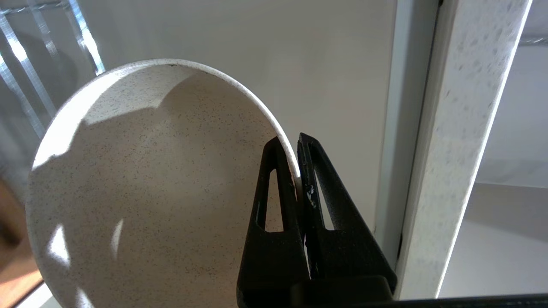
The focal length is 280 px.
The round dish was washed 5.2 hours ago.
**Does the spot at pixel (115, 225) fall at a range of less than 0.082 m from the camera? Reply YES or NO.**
NO

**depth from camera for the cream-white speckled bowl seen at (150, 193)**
The cream-white speckled bowl seen at (150, 193) sits 0.187 m from the camera.

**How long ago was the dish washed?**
5.2 hours ago

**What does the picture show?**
A black gripper is holding the rim of a round, speckled cream dish, with a metal wire rack at the upper left and a pale speckled ledge on the right.

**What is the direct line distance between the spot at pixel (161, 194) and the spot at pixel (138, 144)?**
The actual distance between the spot at pixel (161, 194) and the spot at pixel (138, 144) is close to 0.036 m.

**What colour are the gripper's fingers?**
The gripper's fingers are black.

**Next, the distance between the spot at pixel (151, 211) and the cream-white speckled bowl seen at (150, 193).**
The direct distance between the spot at pixel (151, 211) and the cream-white speckled bowl seen at (150, 193) works out to 0.013 m.

